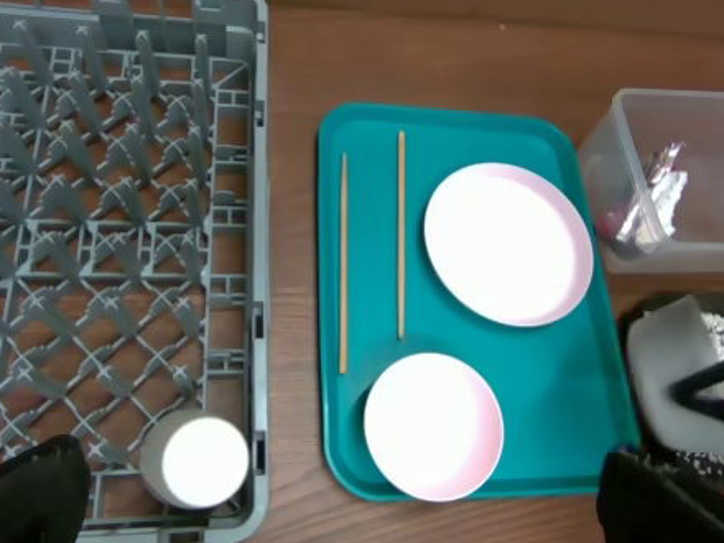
1. left or right of the gripper, the tiny cup near (199, 461)?
Left.
2. Robot self-check: advance 0.3 meters in gripper direction; still short of the tiny cup near (199, 461)? (Y/N)
N.
